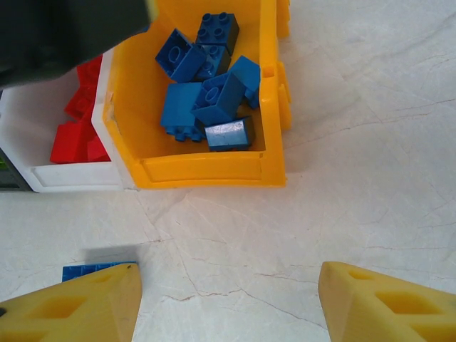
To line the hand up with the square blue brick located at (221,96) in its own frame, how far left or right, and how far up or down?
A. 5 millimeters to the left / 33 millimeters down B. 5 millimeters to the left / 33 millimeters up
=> B. 5 millimeters to the left / 33 millimeters up
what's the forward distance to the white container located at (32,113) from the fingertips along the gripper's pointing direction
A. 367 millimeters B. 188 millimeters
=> B. 188 millimeters
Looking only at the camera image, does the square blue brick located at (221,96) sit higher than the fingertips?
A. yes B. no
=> A. yes
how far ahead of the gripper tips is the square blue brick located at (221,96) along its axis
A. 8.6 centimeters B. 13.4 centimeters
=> B. 13.4 centimeters
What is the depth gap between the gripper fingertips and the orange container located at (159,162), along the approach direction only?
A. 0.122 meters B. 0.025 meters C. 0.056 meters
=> A. 0.122 meters
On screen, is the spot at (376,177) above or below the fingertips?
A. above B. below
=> A. above
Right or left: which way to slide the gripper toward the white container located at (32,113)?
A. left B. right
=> A. left
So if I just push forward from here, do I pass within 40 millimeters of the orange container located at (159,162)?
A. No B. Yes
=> A. No
